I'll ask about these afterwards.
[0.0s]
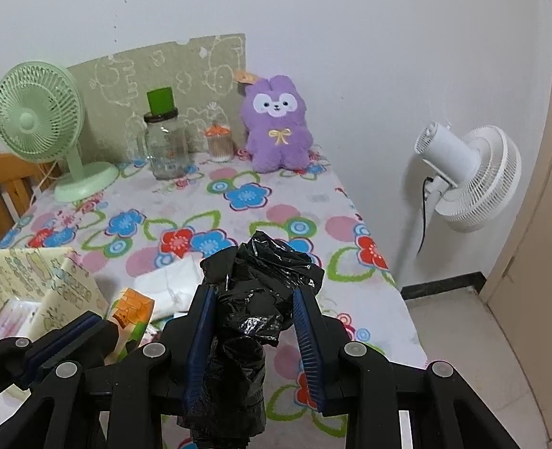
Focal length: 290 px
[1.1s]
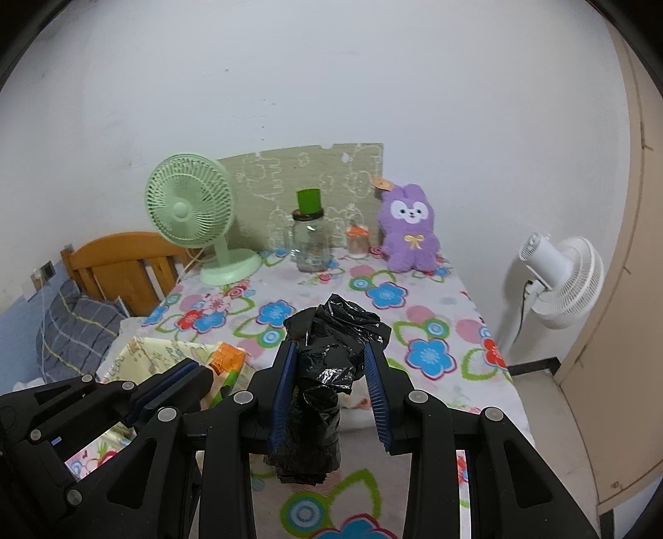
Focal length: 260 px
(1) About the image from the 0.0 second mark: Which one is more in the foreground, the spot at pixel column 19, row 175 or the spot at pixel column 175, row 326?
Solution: The nearer one is the spot at pixel column 175, row 326.
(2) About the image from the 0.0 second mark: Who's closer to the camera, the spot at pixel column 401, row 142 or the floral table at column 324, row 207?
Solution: That would be the floral table at column 324, row 207.
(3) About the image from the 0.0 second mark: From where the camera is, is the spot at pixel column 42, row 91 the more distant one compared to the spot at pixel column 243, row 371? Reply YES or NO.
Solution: YES.
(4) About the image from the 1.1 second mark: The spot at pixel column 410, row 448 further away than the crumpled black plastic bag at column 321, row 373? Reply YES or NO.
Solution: NO.
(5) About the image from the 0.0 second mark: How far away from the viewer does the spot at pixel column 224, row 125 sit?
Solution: 66.5cm from the camera.
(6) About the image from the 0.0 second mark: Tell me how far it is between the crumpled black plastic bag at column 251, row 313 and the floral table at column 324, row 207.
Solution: Close to 38.7cm.
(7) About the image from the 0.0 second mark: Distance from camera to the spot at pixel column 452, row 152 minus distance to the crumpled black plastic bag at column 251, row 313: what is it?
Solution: The spot at pixel column 452, row 152 is farther by 46.3cm.
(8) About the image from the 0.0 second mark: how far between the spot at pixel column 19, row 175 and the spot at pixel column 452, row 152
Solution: 114.7cm or so.
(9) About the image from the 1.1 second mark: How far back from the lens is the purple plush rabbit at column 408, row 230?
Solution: Depth: 53.9cm.
